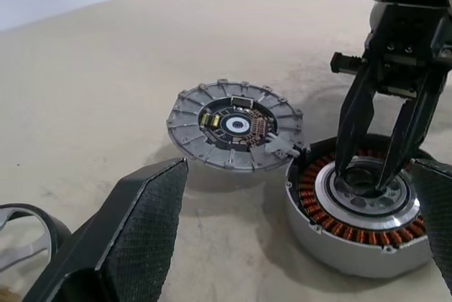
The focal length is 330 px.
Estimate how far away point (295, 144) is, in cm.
20.2
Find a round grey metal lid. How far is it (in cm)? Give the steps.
Pixel: (234, 126)
Opposite edges: (171, 113), (301, 138)
Span in the image = sqrt((301 - 171)^2 + (138 - 113)^2) = 132 px
True span ≈ 8.2 cm
Distance = focal length * true span / span in the image = 330 * 8.2 / 132 = 20.5 cm
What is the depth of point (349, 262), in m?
0.16
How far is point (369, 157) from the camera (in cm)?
20.4
